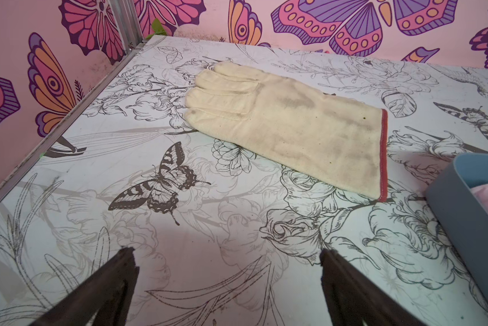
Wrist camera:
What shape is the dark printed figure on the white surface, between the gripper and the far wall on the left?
A butterfly with spread wings
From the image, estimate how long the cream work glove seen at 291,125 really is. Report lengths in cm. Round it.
approx. 24 centimetres
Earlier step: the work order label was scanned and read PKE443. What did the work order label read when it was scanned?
It read PKE443
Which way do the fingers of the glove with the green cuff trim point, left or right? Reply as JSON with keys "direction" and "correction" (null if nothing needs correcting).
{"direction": "left", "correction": "The trim on the glove's cuff is red, not green."}
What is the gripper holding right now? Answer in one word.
Nothing
